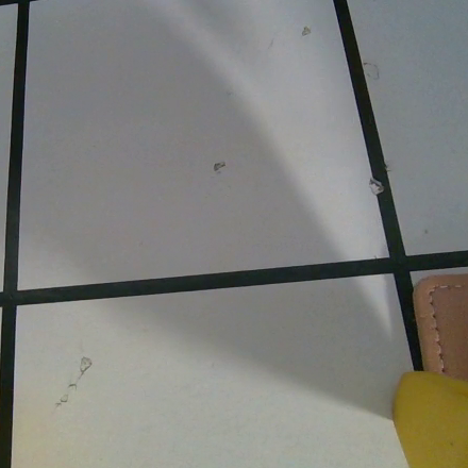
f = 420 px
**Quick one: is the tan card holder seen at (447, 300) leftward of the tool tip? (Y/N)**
N

